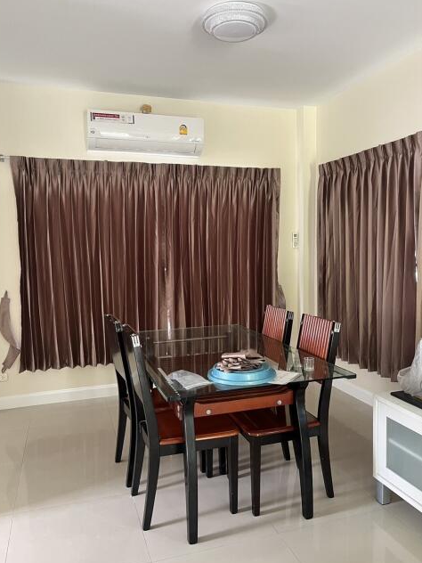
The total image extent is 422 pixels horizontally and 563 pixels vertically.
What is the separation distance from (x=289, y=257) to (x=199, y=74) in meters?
1.97

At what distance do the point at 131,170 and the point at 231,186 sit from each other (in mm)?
937

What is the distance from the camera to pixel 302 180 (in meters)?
4.67

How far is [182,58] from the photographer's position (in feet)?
11.1

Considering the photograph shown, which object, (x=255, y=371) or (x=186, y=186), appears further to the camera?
(x=186, y=186)

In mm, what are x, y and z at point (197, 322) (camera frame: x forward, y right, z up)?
(4458, -129, -389)

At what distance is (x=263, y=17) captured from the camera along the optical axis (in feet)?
8.96

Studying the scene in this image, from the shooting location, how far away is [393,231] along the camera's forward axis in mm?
3532

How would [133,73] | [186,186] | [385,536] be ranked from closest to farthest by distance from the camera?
[385,536] → [133,73] → [186,186]

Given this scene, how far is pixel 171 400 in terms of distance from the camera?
6.83 ft

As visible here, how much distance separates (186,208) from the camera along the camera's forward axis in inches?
171

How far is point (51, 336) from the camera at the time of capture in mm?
4081

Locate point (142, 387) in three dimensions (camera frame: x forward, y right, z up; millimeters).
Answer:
(2208, -321, -494)

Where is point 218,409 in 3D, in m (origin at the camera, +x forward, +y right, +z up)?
(2.23, 0.04, -0.60)

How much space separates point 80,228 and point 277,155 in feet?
6.72

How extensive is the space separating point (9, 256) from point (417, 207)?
3.22 meters

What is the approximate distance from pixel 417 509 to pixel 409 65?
9.50 feet

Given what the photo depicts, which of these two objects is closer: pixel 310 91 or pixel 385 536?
pixel 385 536

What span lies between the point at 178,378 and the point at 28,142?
2687mm

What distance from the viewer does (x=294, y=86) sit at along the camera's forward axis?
405 cm

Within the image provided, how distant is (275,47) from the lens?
3216 millimetres

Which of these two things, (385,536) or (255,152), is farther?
(255,152)

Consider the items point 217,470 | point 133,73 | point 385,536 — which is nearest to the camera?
point 385,536
